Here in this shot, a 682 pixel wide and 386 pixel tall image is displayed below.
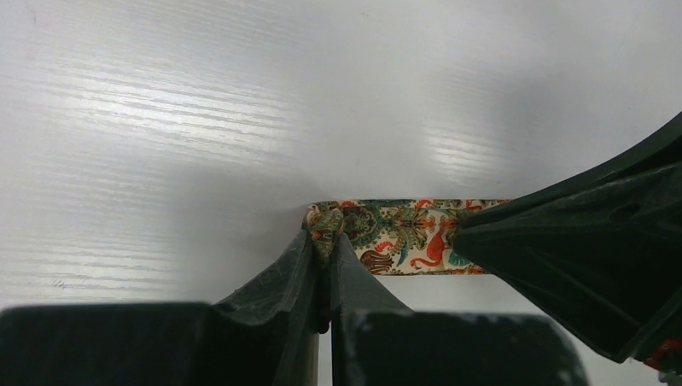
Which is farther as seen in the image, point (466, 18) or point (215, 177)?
point (466, 18)

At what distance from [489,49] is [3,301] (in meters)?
0.267

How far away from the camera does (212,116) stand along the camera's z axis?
0.168m

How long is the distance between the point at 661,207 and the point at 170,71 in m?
0.189

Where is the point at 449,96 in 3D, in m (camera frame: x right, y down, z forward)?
(0.061, -0.055, 0.211)

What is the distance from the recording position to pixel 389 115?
0.199m

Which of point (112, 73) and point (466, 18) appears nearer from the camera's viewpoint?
point (112, 73)

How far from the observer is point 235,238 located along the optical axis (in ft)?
0.574

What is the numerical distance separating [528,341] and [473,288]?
0.211m

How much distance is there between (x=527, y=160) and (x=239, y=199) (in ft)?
0.586

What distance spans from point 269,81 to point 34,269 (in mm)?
127

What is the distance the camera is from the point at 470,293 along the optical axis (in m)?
0.227

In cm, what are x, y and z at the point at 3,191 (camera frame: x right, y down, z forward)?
(-13.2, 0.0, 14.3)

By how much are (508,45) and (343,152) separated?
0.409 ft

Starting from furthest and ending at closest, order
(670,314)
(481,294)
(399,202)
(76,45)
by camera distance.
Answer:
(481,294)
(399,202)
(76,45)
(670,314)

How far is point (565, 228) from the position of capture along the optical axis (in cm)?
14.0

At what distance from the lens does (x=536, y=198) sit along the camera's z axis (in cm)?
16.7

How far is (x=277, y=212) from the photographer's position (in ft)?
0.594

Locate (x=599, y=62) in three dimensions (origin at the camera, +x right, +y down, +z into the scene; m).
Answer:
(0.176, -0.088, 0.251)

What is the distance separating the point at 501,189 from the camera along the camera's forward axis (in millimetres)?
229

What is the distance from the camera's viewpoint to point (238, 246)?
17.6 centimetres

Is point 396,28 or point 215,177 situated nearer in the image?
point 215,177

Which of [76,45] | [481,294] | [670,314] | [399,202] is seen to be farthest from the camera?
[481,294]
